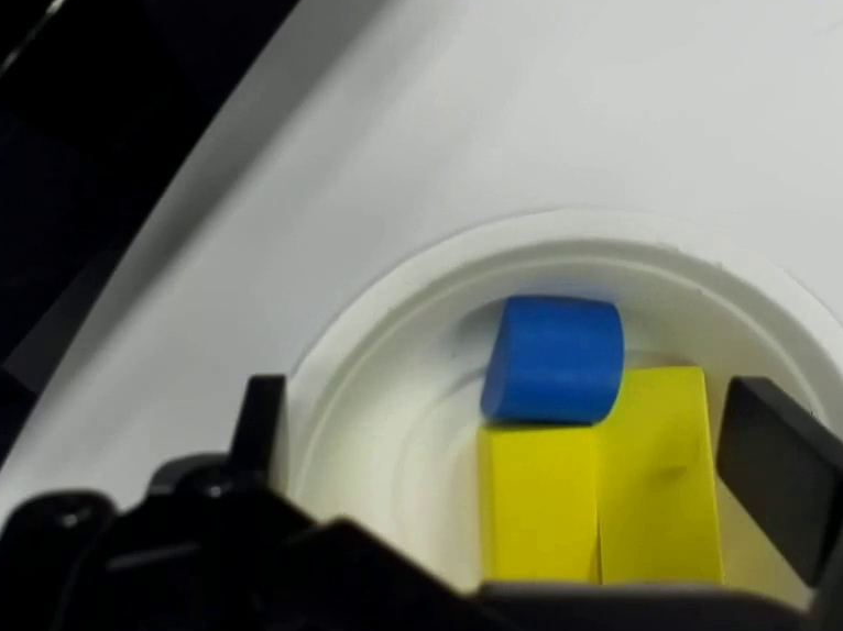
- Does the blue block fit in 5 cm of space side to side?
[a] No
[b] Yes
- b
- How far off is the blue block from whoever took this picture?
[a] 31.3 cm
[b] 47.6 cm
[c] 20.6 cm
[d] 72.4 cm
- c
- how far away is the white bowl from the camera in this shot
[a] 9.7 cm
[b] 2.7 cm
[c] 5.1 cm
[d] 18.4 cm
- d
- What's the spatial distance between the white bowl at [575, 231] and the blue block at [551, 360]?
[a] 3.7 cm
[b] 7.5 cm
- a
